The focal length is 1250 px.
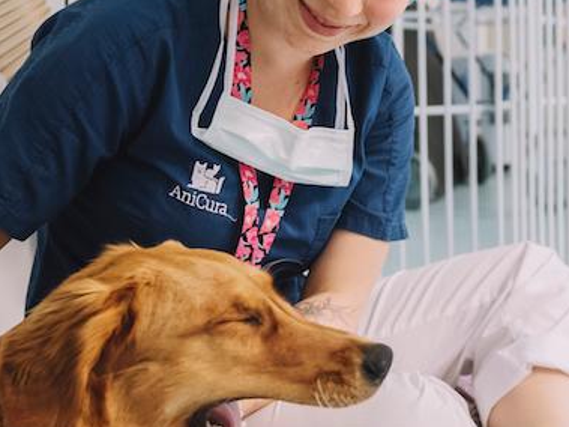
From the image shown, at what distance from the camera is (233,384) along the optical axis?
1161mm

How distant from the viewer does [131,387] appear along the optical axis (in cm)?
114

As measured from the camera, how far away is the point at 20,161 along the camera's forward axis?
1.47 metres

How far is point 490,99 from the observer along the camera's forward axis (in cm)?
653

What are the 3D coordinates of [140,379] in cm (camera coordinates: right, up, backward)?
(-13, -15, -114)

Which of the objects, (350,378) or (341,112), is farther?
(341,112)

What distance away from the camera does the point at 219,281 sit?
119 centimetres

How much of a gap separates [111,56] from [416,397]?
61 centimetres

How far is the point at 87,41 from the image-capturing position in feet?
4.95

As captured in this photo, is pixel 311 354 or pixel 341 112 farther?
pixel 341 112

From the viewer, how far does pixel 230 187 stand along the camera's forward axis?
1623 mm

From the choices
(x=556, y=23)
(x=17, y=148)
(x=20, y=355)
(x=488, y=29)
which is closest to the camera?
(x=20, y=355)

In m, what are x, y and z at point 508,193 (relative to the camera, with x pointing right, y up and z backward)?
(1.04, 0.09, -5.83)

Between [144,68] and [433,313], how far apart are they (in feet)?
2.23

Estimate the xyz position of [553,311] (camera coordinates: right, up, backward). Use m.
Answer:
(0.41, -0.15, -1.89)

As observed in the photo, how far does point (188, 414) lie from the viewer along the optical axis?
1.16 metres

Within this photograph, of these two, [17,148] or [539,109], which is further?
[539,109]

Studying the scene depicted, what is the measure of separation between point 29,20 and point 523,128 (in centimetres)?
174

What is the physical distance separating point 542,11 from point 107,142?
203 cm

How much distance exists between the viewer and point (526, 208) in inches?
135

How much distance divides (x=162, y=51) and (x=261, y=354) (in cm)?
53

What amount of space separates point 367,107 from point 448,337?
43 cm

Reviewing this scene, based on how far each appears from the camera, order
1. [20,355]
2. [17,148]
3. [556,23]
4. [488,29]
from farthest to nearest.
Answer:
1. [488,29]
2. [556,23]
3. [17,148]
4. [20,355]
